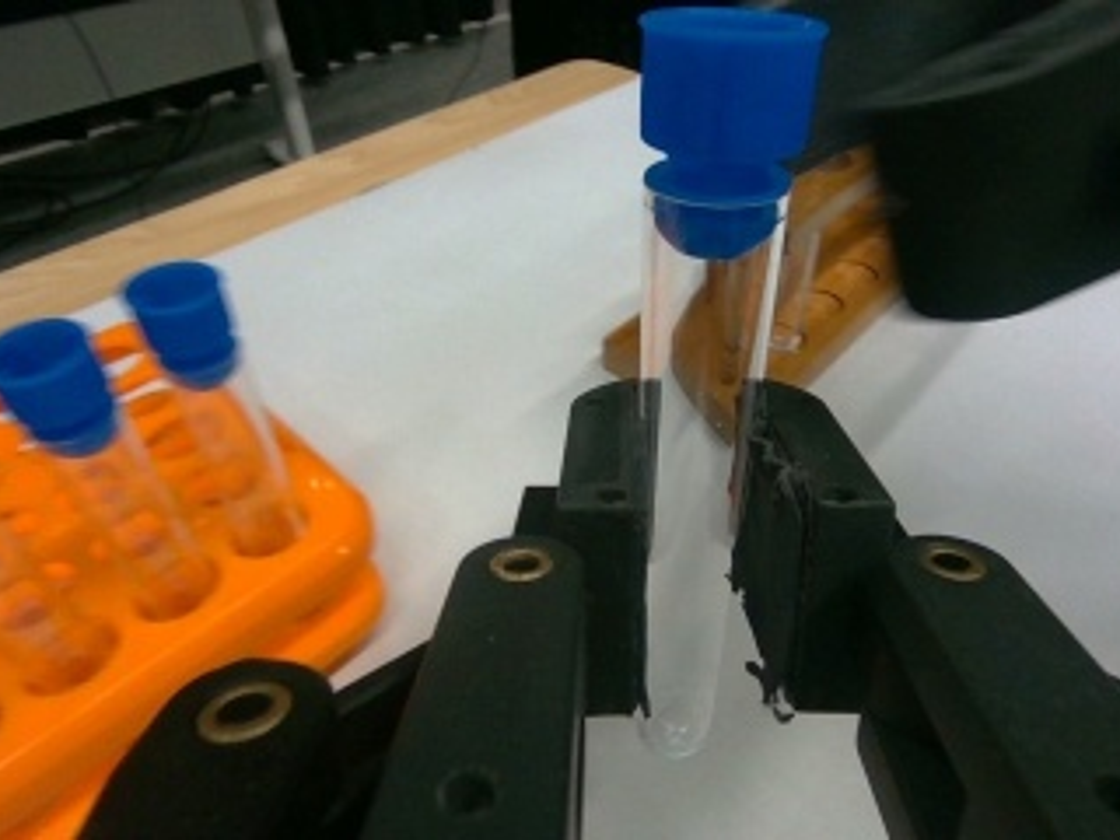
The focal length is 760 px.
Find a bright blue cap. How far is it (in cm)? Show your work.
Location: (40, 369)
Endpoints: (19, 325), (83, 453)
Size in pixels = sqrt((83 - 19)**2 + (453 - 325)**2) = 143 px
Real size ~ 2.3 cm
Distance = focal length * real size / size in pixels = 760 * 2.3 / 143 = 12.2 cm
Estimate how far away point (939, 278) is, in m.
0.072
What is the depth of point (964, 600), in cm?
6.5
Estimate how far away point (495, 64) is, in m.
2.260
